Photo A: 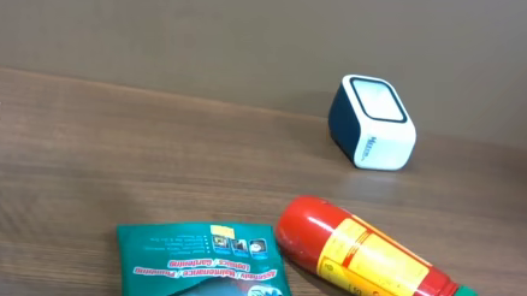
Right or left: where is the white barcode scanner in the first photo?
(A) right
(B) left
A
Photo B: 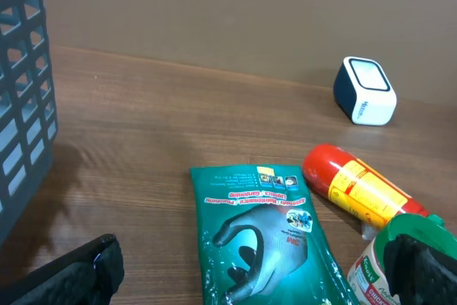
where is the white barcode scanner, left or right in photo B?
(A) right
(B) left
A
